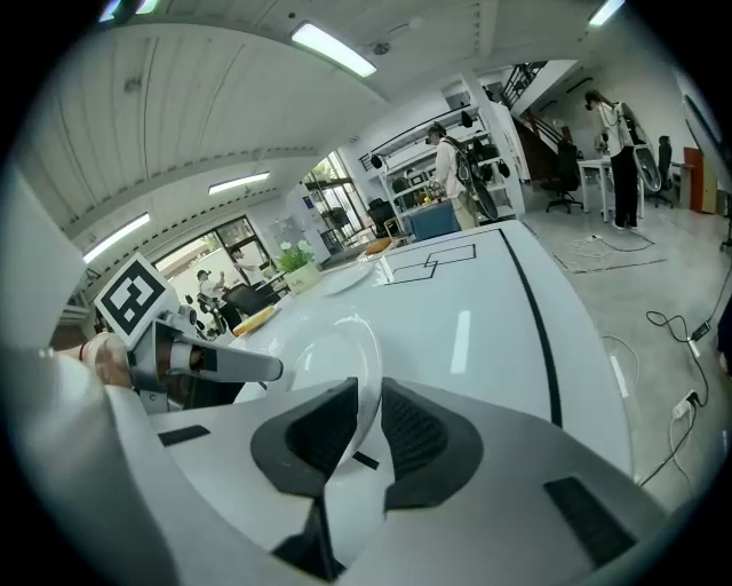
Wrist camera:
> Work out how far point [396, 211] is from point [403, 256]. Measure in meters.
The distance is about 2.91 metres.
> Work out how far point [387, 294] is from point [512, 205]. Measure in meters.
The distance is about 3.51 metres.
> Work out how far point [273, 267] is from point [303, 167]. Measure in meters.
The distance is about 2.71 metres.
> Depth-wise, how much farther is point [273, 267] than point [351, 269]? Measure in meters.
Looks like 3.86 metres.
